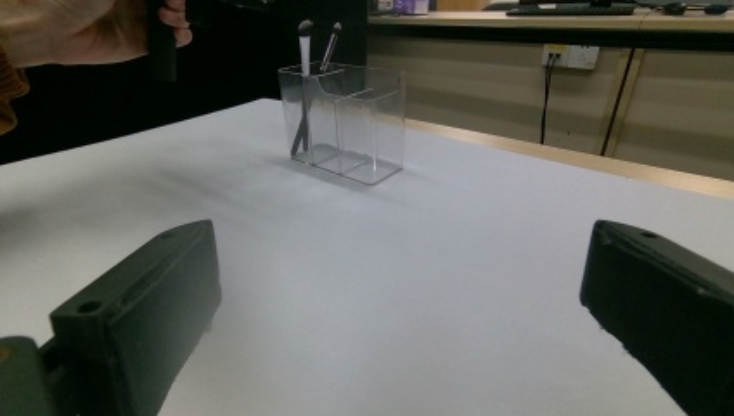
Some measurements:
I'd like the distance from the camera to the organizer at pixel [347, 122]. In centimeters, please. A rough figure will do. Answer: Estimated at 35 cm.
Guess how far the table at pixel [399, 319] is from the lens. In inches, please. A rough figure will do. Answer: Approximately 9 in.
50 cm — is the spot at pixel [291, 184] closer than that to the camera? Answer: yes
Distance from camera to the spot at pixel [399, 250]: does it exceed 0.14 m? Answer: yes
